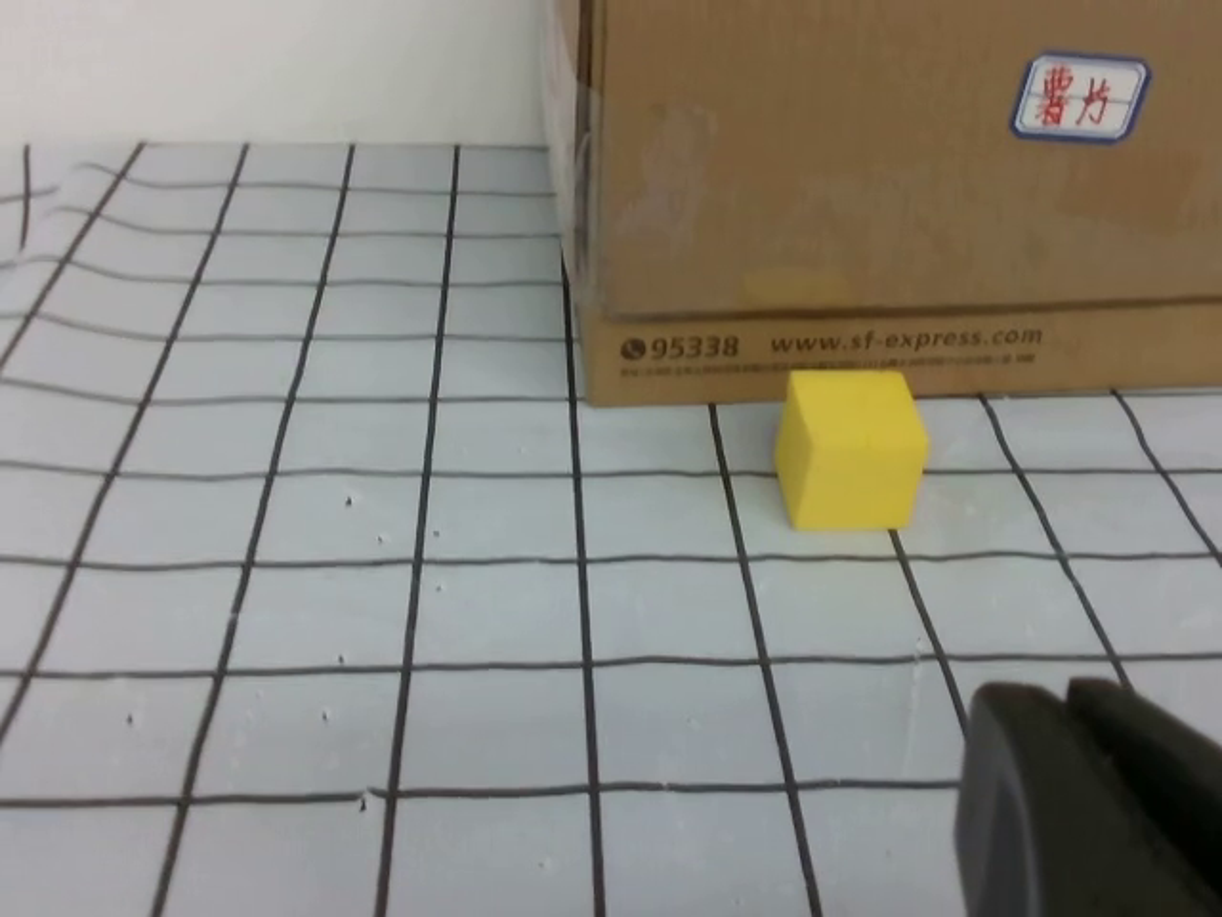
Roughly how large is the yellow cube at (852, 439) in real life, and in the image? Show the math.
Actual size ≈ 5.1 cm
Edge pixels: (852, 371), (852, 530)
Size in pixels = 530 - 371 = 159 px
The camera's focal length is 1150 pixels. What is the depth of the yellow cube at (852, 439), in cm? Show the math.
Distance = focal length · actual size / size in pixels = 1150 · 5.1 / 159 = 36.9 cm
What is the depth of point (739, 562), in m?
0.361
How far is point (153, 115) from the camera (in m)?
0.571
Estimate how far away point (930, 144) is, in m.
0.353
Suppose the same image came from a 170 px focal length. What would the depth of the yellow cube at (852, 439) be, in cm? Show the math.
Distance = focal length · actual size / size in pixels = 170 · 5.1 / 159 = 5.5 cm
